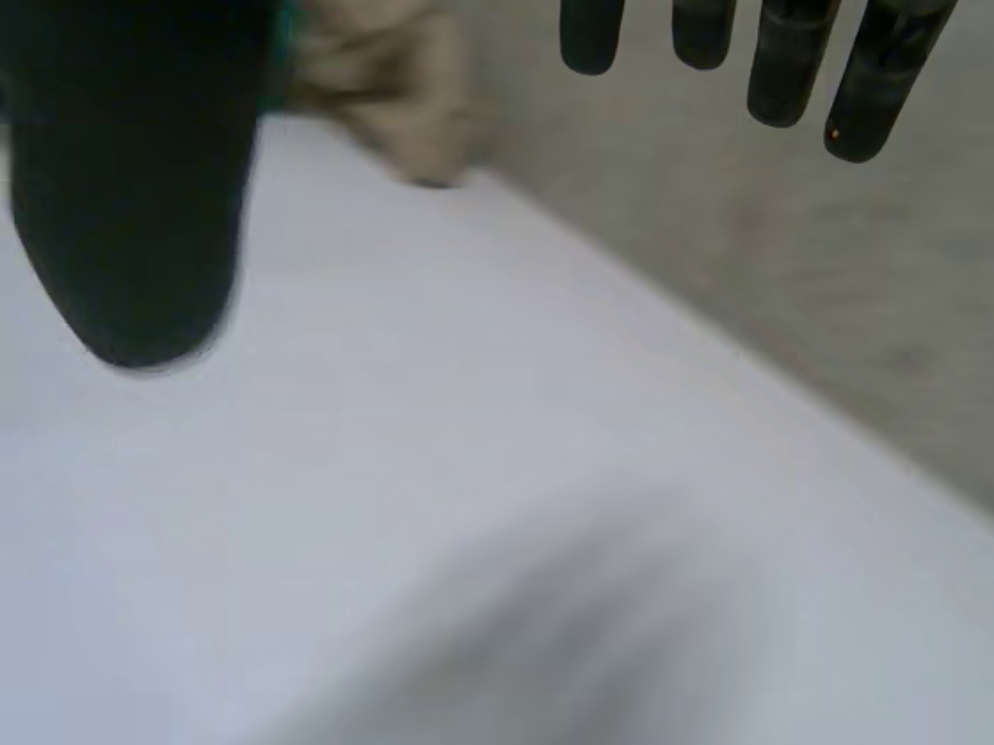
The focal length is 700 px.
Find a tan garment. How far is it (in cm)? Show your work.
Pixel: (383, 64)
Endpoints: (287, 57), (464, 57)
Size in pixels = 464 - 287 = 177 px
Physical size ≈ 16.9 cm
Distance = focal length * physical size / size in pixels = 700 * 16.9 / 177 = 66.8 cm
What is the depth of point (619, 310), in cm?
60.4
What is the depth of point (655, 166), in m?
0.700
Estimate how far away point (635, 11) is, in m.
0.694
